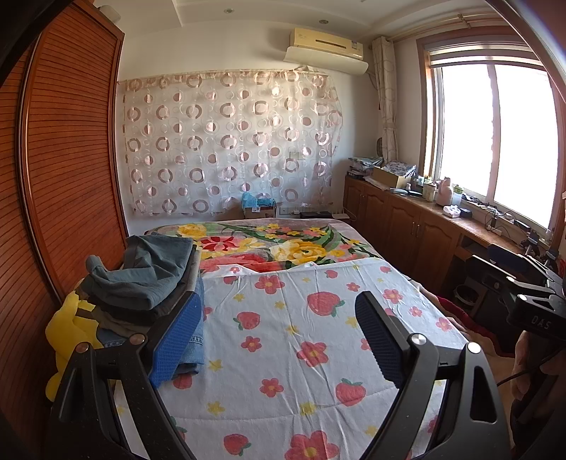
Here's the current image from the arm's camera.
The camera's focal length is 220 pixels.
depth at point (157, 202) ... 1.87 meters
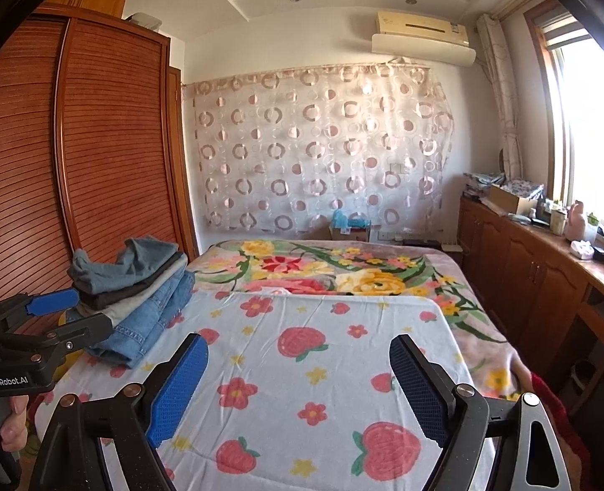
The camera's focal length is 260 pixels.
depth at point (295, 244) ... 1.51 meters
